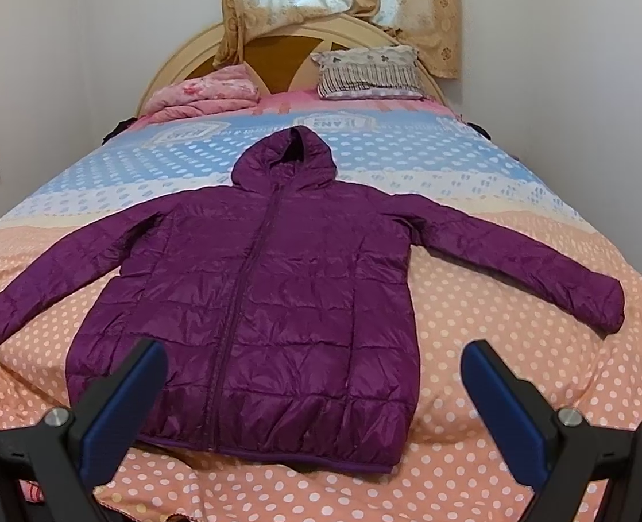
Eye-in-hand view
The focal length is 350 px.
- lens-to-point (400, 54) distance: 165.4 cm.
- lens-to-point (418, 130) distance: 111.0 cm.
- lens-to-point (171, 501) distance: 25.3 cm.
- lens-to-point (525, 287) distance: 42.2 cm.
- lens-to-point (87, 208) distance: 72.3 cm.
- lens-to-point (416, 491) distance: 28.7 cm.
- depth at point (475, 490): 27.5 cm.
- point (475, 490) / point (87, 208) distance: 92.7 cm.
